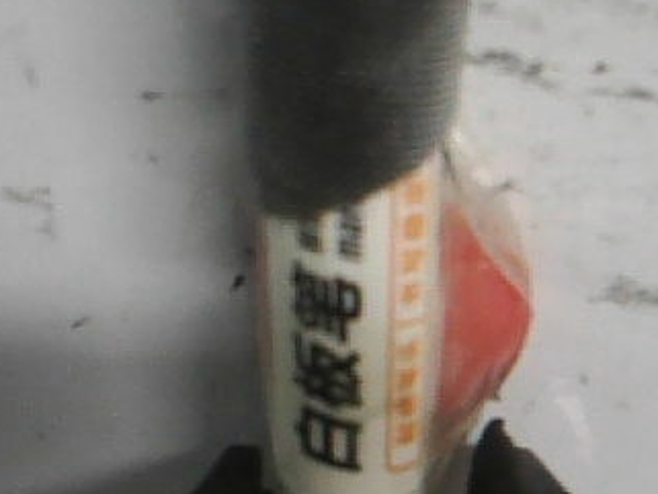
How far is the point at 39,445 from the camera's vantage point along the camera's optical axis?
0.434 ft

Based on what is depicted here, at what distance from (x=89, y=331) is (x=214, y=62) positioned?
38 millimetres

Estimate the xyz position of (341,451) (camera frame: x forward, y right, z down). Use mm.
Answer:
(94, 1, 19)

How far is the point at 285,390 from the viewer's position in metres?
0.09

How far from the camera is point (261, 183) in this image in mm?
87

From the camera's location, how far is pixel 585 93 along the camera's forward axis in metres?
0.10

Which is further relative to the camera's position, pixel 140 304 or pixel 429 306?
pixel 140 304

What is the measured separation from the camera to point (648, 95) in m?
0.10

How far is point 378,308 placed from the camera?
0.286 feet

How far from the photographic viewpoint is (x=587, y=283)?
11.3 cm

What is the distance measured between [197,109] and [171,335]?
29 mm

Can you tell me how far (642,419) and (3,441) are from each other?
0.268 ft

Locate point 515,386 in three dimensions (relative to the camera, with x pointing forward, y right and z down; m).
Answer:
(0.121, 0.023, 0.017)

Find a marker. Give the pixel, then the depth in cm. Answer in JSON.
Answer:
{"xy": [347, 374], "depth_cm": 9.0}

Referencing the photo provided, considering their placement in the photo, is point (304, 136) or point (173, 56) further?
point (173, 56)

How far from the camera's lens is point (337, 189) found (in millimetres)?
82

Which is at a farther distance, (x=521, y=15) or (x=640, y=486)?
(x=640, y=486)
